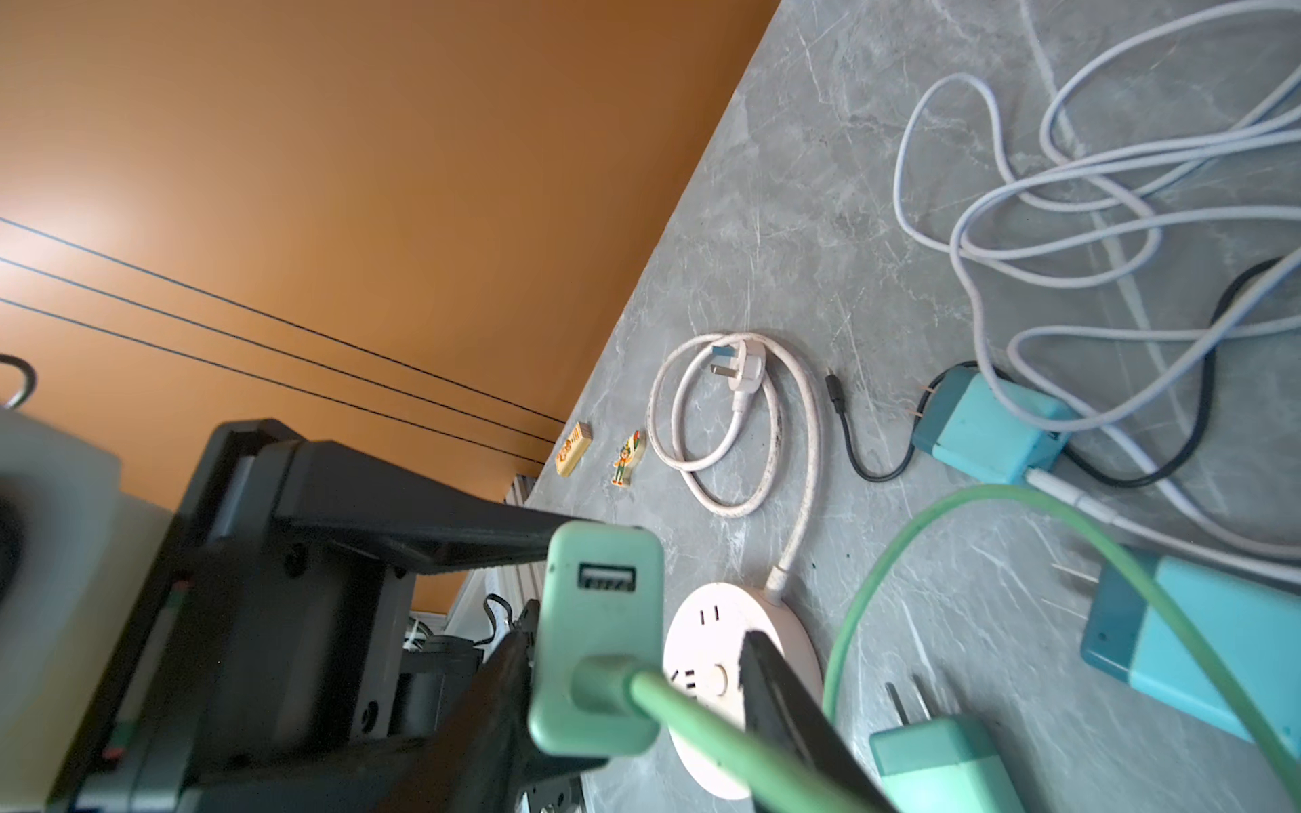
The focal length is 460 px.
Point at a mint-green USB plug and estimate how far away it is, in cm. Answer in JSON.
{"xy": [603, 588], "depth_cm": 9.5}
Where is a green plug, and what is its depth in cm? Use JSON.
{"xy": [942, 769], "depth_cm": 17.3}
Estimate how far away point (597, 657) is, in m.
0.089
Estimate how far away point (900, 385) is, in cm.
26.2
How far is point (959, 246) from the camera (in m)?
0.243
